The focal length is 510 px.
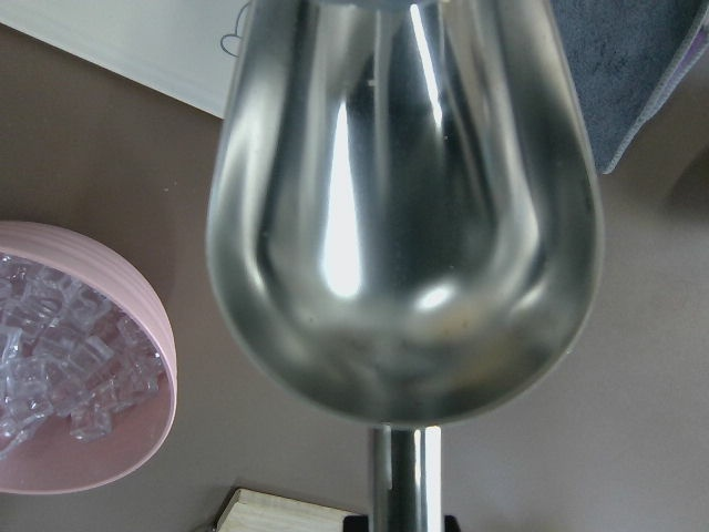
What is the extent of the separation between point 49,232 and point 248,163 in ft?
0.78

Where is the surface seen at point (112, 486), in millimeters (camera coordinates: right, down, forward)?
(-236, 215, 495)

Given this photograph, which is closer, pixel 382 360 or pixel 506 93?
pixel 382 360

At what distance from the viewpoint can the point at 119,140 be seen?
1.096ft

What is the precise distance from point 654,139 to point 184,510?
21.24 inches

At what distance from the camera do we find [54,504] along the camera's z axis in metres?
0.50

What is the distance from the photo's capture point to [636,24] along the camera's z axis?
31.7 cm

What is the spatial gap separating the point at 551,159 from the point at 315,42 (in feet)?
0.24

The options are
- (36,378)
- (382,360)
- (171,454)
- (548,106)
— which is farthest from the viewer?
(171,454)

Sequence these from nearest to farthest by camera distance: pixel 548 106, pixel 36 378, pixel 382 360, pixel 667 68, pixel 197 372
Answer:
pixel 382 360, pixel 548 106, pixel 667 68, pixel 36 378, pixel 197 372

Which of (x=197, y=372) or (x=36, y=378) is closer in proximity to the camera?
(x=36, y=378)

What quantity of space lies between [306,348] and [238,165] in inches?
1.83

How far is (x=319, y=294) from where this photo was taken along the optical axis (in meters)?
0.11

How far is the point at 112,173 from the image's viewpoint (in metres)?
0.34

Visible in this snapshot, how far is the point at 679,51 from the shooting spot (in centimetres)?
32.1

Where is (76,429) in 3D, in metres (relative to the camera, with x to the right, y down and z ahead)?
(-0.207, 0.122, 0.379)

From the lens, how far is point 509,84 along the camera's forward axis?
136 millimetres

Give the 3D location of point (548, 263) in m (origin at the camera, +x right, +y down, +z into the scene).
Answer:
(0.049, 0.000, 0.130)

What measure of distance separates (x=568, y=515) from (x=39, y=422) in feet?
1.80

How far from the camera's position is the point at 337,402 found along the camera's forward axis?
11.0 centimetres

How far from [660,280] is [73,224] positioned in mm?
463

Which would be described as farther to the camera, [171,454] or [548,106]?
[171,454]

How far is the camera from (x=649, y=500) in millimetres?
585
